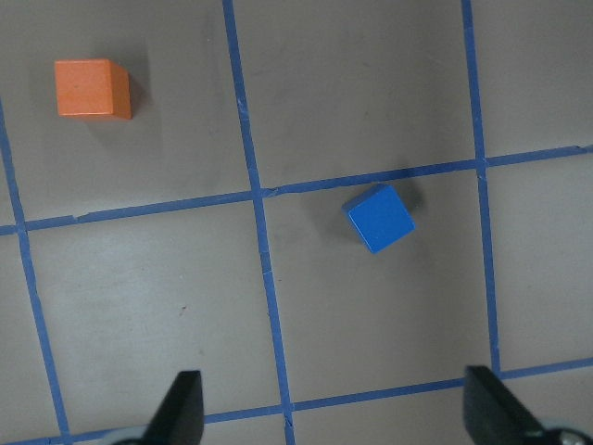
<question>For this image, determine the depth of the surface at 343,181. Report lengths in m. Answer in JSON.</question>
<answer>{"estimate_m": 0.450}</answer>
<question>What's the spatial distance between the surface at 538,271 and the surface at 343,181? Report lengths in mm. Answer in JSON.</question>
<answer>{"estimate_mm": 237}</answer>
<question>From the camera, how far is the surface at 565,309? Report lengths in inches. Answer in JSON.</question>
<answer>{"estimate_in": 18.8}</answer>
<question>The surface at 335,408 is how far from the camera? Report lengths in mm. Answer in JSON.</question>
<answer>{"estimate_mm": 481}</answer>
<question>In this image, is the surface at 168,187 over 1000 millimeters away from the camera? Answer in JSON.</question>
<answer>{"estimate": false}</answer>
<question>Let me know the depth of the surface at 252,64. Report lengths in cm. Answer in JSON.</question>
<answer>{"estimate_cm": 43.3}</answer>
